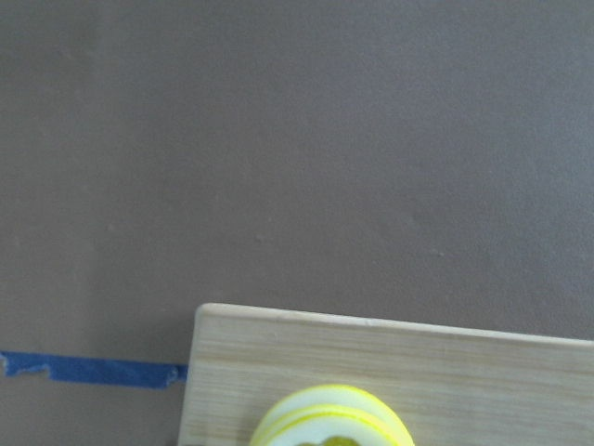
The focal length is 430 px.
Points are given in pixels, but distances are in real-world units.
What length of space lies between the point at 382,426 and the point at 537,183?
121 millimetres

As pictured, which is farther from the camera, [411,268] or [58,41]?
[58,41]

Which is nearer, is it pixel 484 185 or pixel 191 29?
pixel 484 185

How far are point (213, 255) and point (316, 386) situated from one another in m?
0.07

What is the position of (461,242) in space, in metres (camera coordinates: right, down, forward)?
(0.069, 0.009, 0.181)

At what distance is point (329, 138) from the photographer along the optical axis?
0.632 feet

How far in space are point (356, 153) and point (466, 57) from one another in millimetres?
68

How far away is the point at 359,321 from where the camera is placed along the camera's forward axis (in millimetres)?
162

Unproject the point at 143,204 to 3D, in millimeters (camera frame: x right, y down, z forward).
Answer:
(-69, -7, 192)

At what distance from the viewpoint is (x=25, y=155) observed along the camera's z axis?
199 mm

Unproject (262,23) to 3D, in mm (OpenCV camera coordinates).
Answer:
(-17, -94, 205)

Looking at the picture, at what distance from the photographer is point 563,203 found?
18.2cm

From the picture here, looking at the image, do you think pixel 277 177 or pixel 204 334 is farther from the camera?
pixel 277 177

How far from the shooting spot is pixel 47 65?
207mm

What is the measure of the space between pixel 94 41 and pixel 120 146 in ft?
0.19

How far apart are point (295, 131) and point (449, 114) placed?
69 millimetres

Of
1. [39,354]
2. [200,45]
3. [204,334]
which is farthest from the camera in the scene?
[200,45]

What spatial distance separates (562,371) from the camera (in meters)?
0.15

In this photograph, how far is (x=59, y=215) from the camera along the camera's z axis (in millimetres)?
193

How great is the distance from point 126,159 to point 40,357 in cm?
9.3

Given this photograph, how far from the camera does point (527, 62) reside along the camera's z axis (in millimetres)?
193

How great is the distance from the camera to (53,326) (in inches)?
7.24

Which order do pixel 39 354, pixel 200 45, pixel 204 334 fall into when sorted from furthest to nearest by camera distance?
1. pixel 200 45
2. pixel 39 354
3. pixel 204 334
